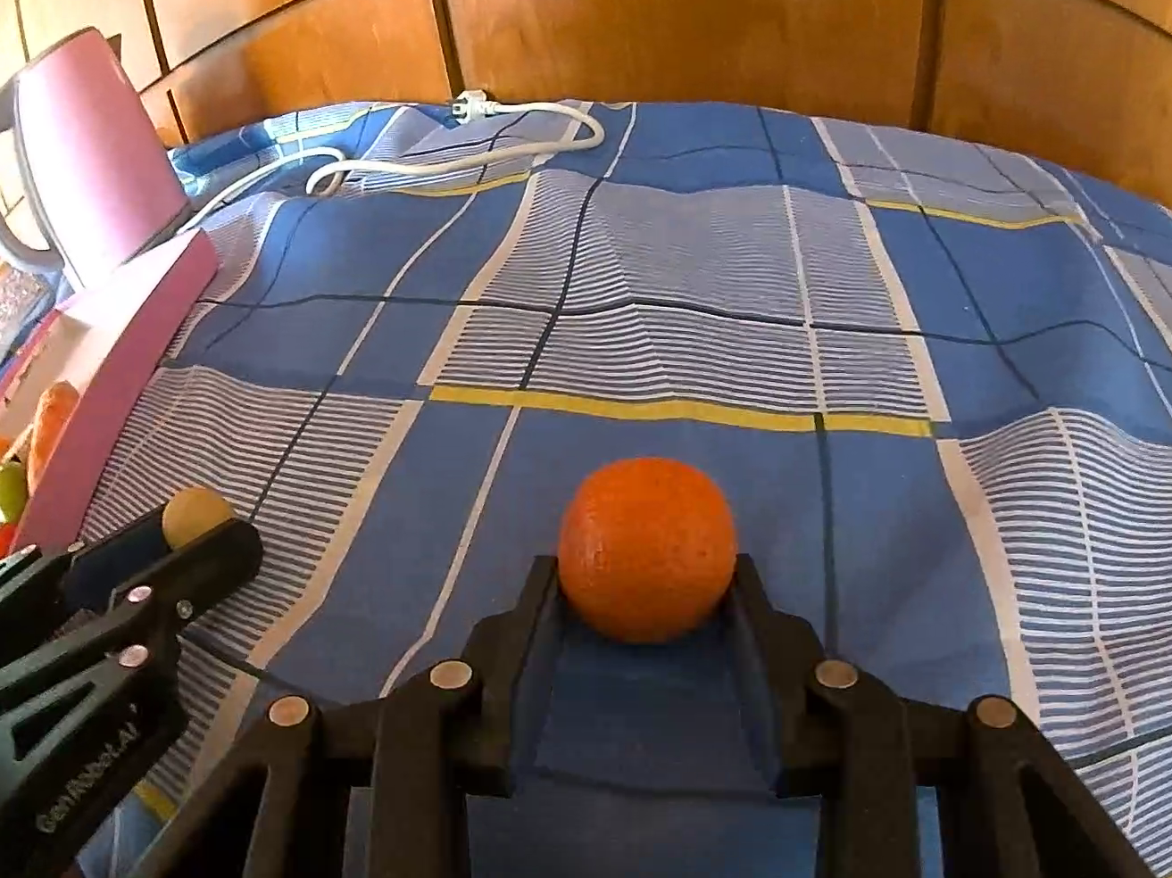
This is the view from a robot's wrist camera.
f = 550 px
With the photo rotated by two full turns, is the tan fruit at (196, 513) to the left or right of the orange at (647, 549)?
left
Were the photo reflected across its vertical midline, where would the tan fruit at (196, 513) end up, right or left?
right
